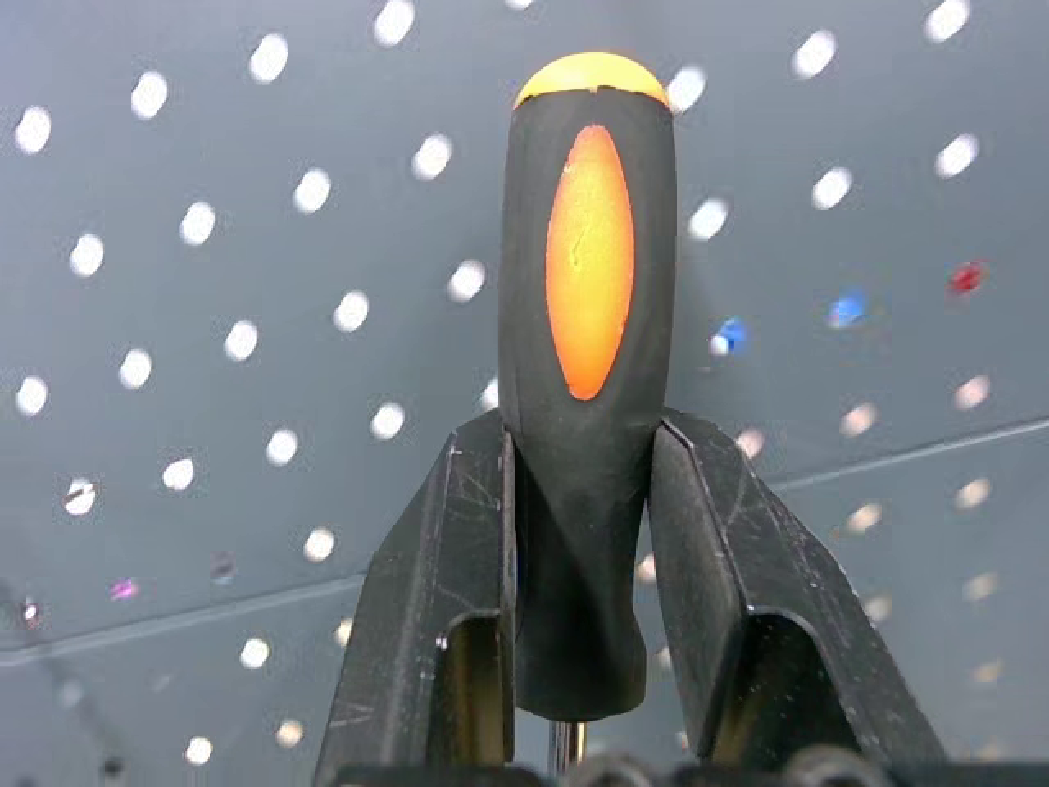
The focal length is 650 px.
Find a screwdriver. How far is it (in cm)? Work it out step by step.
Pixel: (592, 187)
Opposite edges: (500, 406), (659, 414)
Size in the image = √((659 - 500)² + (414 - 406)²) = 159 px
Physical size ≈ 2.1 cm
Distance from the camera = focal length × physical size / size in the image = 650 × 2.1 / 159 = 8.6 cm
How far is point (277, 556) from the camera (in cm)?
14.6
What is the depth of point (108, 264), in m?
0.129
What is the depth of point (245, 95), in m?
0.120
